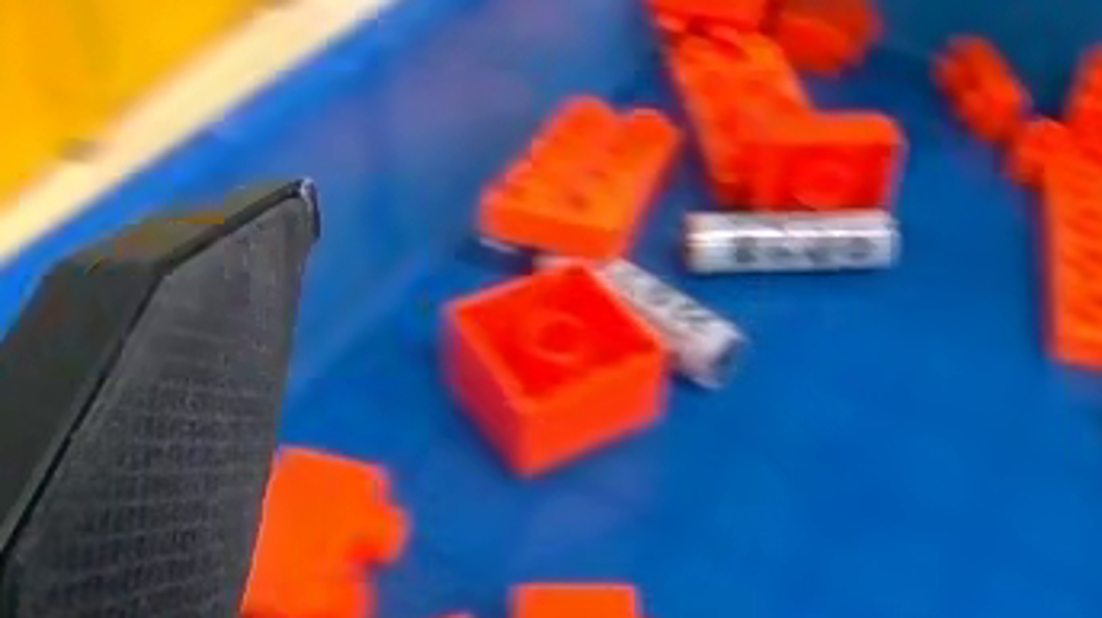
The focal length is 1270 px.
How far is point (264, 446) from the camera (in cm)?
8.9
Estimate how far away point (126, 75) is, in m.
0.31
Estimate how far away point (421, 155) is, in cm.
26.5
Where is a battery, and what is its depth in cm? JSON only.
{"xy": [722, 241], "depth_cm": 27.3}
